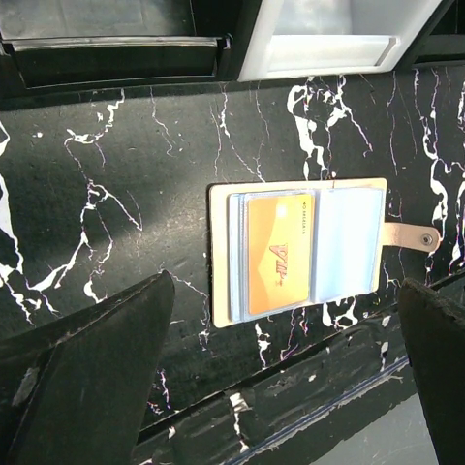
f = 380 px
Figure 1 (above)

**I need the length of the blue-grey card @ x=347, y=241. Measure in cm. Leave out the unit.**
9.3

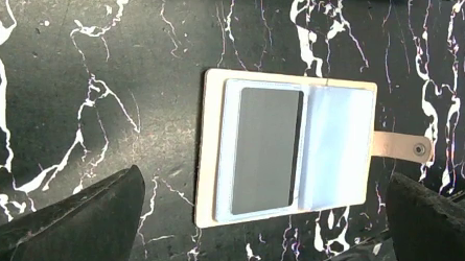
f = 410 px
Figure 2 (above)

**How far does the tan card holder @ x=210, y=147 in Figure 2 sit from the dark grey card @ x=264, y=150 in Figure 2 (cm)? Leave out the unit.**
4.0

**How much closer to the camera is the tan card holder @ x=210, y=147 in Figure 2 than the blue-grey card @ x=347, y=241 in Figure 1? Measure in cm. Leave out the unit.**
5.1

